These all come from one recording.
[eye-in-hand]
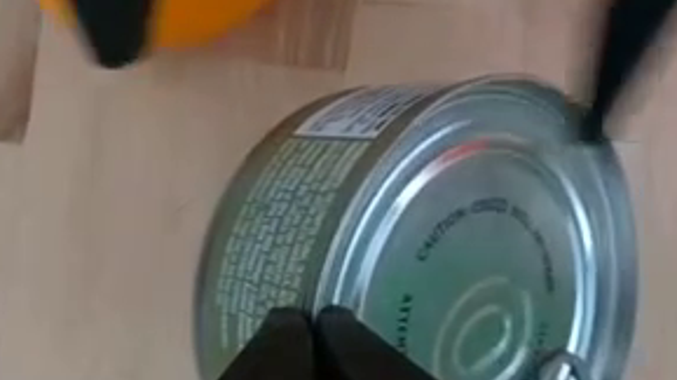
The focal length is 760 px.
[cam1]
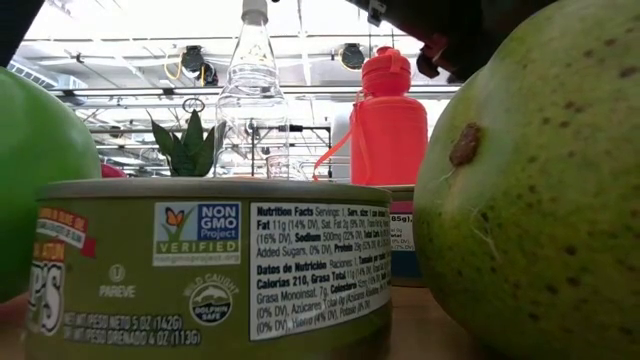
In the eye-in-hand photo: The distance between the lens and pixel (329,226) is 0.107 metres.
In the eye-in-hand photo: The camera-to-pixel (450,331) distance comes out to 0.121 metres.
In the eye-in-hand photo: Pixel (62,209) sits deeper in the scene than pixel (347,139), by 0.102 metres.
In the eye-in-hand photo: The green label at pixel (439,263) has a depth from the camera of 0.117 metres.
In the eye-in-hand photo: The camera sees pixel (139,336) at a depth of 0.214 metres.
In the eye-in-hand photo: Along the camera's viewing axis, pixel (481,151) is 0.117 metres out.
